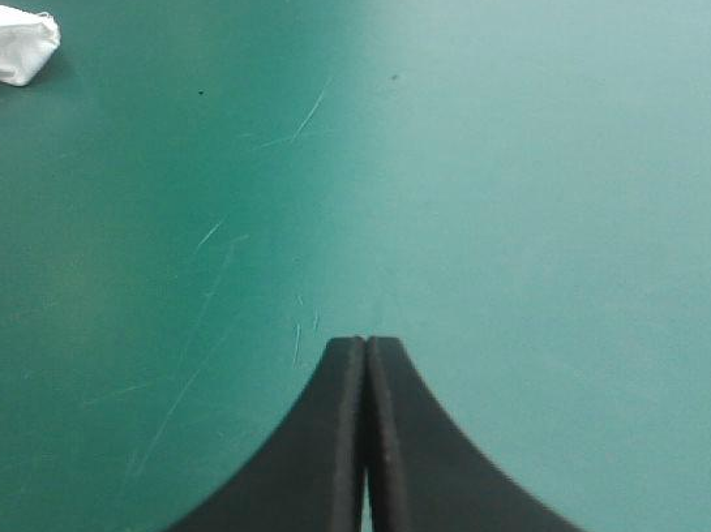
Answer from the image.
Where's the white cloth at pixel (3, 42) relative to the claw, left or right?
left
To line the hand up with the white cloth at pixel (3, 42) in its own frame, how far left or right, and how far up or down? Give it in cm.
left 16.3, up 4.1
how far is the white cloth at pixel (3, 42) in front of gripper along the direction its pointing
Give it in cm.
20.4
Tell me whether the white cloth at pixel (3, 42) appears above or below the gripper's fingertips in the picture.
above
